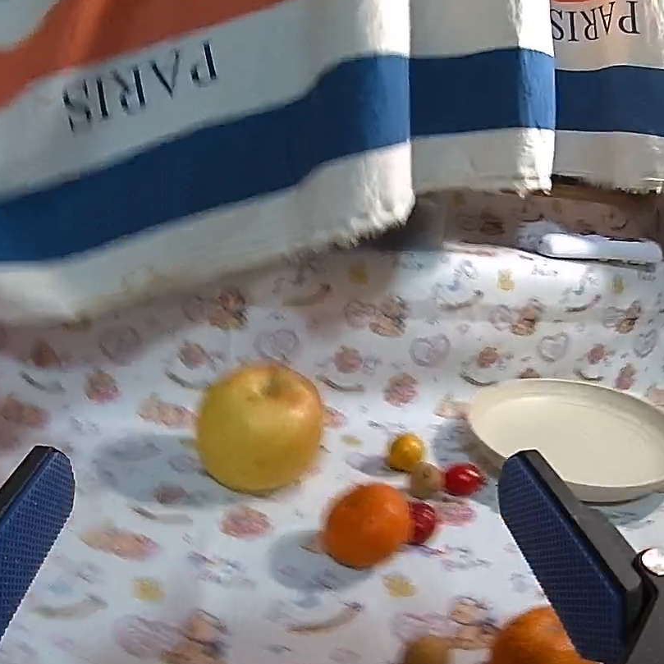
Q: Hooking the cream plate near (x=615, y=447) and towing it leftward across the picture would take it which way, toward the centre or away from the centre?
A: toward the centre
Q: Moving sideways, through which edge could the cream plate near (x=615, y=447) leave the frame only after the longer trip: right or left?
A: left
